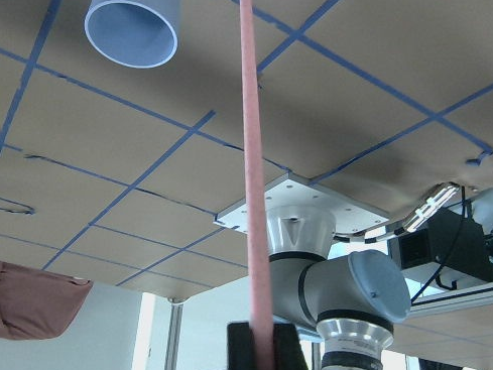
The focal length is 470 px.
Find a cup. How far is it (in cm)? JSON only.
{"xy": [137, 16], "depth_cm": 44.0}
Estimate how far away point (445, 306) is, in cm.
122.5
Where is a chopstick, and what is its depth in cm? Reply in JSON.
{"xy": [249, 142], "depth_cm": 18.5}
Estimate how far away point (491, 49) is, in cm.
52.4
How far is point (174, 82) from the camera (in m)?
0.612
